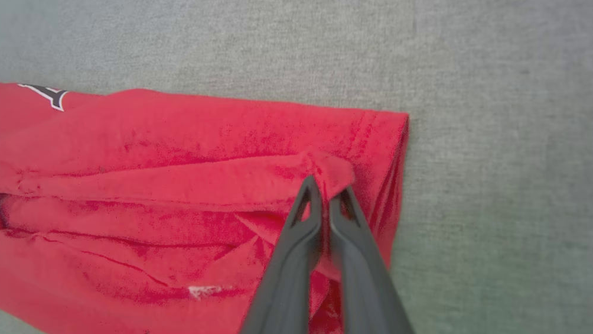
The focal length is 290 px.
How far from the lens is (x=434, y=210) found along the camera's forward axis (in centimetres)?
11.3

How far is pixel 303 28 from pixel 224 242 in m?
0.120

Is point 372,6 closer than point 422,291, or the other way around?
point 422,291

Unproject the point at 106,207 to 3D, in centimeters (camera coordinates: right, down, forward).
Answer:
(-11.0, 2.3, 17.5)

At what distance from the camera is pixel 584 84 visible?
0.102 metres

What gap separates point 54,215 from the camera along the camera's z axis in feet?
0.631

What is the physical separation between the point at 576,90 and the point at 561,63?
0.042ft

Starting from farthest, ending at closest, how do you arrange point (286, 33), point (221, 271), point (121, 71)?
point (121, 71)
point (286, 33)
point (221, 271)

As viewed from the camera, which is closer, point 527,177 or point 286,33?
point 527,177

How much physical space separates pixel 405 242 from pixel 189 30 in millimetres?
184

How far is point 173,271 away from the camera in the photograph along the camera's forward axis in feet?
0.494

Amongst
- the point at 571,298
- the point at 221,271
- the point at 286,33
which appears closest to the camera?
the point at 571,298

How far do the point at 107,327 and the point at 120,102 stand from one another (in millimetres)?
125

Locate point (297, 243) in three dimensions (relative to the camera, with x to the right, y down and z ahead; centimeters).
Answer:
(0.0, 1.9, 7.3)

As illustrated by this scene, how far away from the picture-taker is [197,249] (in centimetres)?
15.0

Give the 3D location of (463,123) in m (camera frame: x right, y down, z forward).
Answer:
(0.070, -0.019, 0.116)

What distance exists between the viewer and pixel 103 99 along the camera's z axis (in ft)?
0.592

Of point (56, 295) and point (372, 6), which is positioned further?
point (56, 295)

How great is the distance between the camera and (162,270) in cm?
15.3

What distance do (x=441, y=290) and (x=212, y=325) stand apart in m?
0.103

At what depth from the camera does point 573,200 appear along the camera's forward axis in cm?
9.6

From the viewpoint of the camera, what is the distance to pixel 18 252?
19.3cm

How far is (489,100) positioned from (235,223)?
0.126 metres
